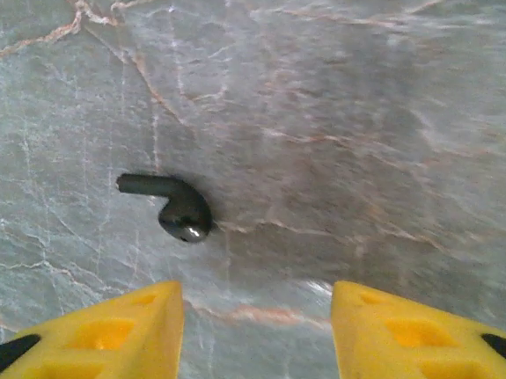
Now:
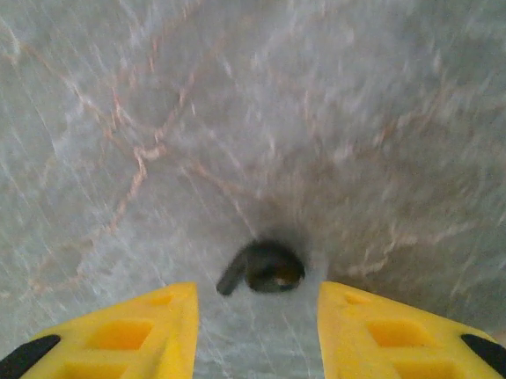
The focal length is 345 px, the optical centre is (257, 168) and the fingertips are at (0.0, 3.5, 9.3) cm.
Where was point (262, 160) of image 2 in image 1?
[205, 96]
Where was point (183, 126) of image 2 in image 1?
[150, 16]
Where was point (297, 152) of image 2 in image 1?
[239, 109]
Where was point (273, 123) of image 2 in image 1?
[235, 74]
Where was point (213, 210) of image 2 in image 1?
[129, 110]
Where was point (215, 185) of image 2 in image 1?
[147, 88]
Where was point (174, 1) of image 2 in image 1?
out of view
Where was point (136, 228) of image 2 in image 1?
[27, 76]
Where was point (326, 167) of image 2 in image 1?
[254, 135]
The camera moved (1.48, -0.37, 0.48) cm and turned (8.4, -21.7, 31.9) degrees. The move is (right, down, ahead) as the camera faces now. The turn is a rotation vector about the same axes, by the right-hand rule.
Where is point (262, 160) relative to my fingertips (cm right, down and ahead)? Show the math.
Same point in image 1: (205, 96)
Lens distortion: small
Corrected for the turn = (205, 96) rotated by (-8.4, 21.7, -31.9) degrees = (314, 148)
Shift in x = 314 - 262 = 52 px
Pixels from centre = 314 - 257 = 57 px
Depth = (focal length * move right - pixels from centre * move ahead) / shift = (345 * 1.48 - 57 * 0.48) / 52 = (510.6 - 27.36) / 52 = 483.24 / 52 = 9.3 cm
Right of the camera = (x - centre x) * depth / focal length = (262 - 257) * 9.3 / 345 = 0.1 cm
Down from the camera = (y - centre y) * depth / focal length = (160 - 168) * 9.3 / 345 = -0.2 cm
From the fingertips = (right, down, depth) - fingertips = (0.1, -0.2, 9.3) - (0.0, 3.5, 9.3) = (0.1, -3.7, 0.0) cm
If I closed now, would that point be between the fingertips? no
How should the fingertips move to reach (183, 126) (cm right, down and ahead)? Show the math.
Same point in image 1: (150, 16)
Lens distortion: small
Corrected for the turn = (150, 16) rotated by (-8.4, 21.7, -31.9) degrees = (236, 116)
Shift in x = 236 - 183 = 53 px
Pixels from centre = 236 - 257 = -21 px
Depth = (focal length * move right - pixels from centre * move ahead) / shift = (345 * 1.48 - (-21) * 0.48) / 53 = (510.6 - (-10.08)) / 53 = 520.68 / 53 = 9.8 cm
Right of the camera = (x - centre x) * depth / focal length = (183 - 257) * 9.8 / 345 = -2.1 cm
Down from the camera = (y - centre y) * depth / focal length = (126 - 168) * 9.8 / 345 = -1.2 cm
From the fingertips = (right, down, depth) - fingertips = (-2.1, -1.2, 9.8) - (0.0, 3.5, 9.3) = (-2.1, -4.7, 0.5) cm
If I closed now, would that point be between the fingertips? no
